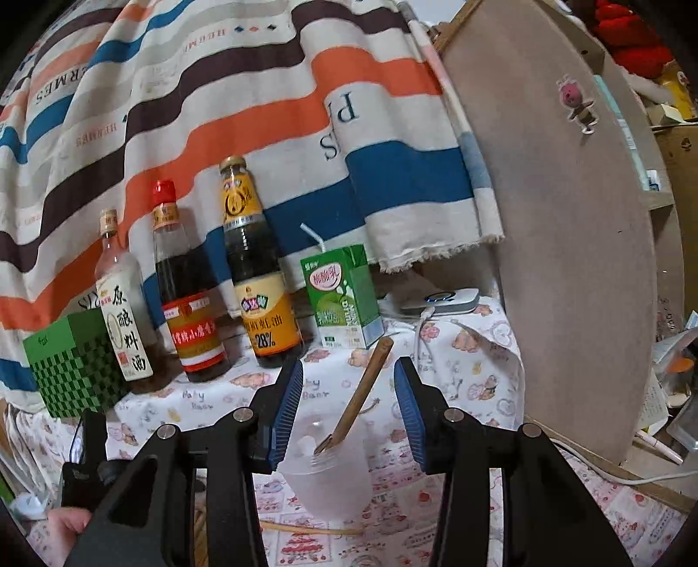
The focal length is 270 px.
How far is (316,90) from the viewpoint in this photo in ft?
0.933

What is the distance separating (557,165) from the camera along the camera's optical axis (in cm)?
16.1

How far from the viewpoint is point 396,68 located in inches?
9.48

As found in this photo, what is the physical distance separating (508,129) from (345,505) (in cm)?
40.3

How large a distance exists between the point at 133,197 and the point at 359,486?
0.444 meters

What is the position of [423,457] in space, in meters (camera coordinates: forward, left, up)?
(0.067, -0.022, -0.048)

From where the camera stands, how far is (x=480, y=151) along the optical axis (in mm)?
237

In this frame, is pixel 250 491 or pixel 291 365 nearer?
pixel 250 491

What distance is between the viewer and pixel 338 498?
0.193 m

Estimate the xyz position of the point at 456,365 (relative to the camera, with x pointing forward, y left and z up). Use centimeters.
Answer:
(29.4, -12.8, -8.5)

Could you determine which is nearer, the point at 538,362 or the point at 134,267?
the point at 538,362

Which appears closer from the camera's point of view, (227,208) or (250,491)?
(250,491)

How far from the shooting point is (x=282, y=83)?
279mm

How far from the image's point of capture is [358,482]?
203 mm

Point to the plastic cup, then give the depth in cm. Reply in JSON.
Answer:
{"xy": [325, 476], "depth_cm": 18.1}

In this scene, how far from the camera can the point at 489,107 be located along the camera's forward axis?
20.5cm

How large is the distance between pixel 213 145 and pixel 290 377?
1.024 feet

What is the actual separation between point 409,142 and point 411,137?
1.4 centimetres
